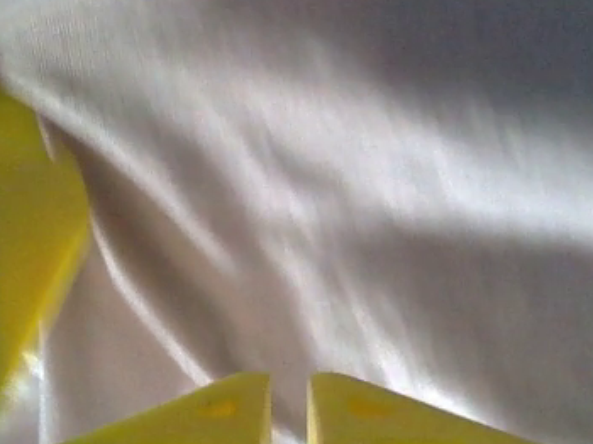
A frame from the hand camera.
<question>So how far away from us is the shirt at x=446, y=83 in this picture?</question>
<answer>The range from the camera to the shirt at x=446, y=83 is 10.8 cm.</answer>
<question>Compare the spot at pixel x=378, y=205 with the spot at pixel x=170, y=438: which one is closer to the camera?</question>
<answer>Between the spot at pixel x=378, y=205 and the spot at pixel x=170, y=438, the one closer to the camera is the spot at pixel x=170, y=438.</answer>
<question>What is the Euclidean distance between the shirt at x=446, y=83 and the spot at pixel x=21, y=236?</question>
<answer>A straight line from the shirt at x=446, y=83 to the spot at pixel x=21, y=236 would be 7.0 cm long.</answer>
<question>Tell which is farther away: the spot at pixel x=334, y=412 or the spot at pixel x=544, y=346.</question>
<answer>Between the spot at pixel x=334, y=412 and the spot at pixel x=544, y=346, the greater distance from the camera belongs to the spot at pixel x=544, y=346.</answer>
